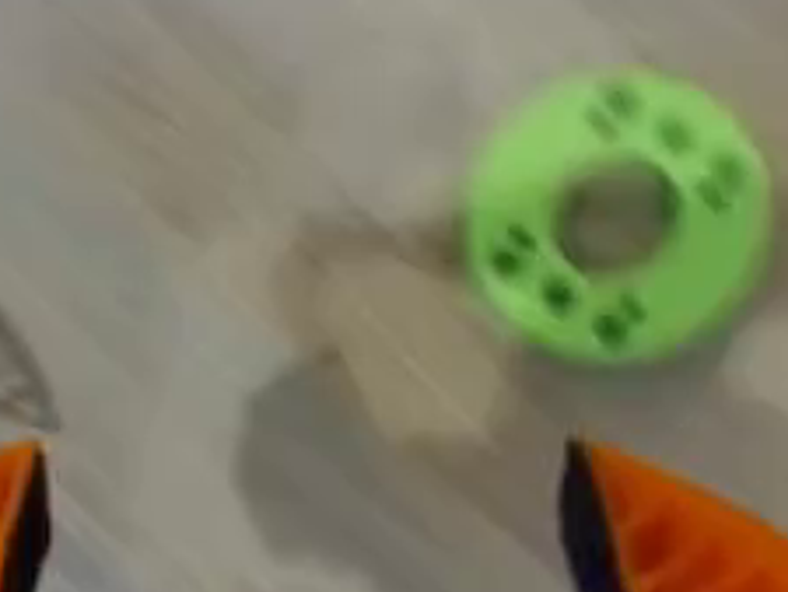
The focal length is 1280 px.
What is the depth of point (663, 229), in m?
0.394
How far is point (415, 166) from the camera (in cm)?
40.4
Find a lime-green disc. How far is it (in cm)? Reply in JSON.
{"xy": [607, 120], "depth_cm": 37.8}
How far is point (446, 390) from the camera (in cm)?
41.3
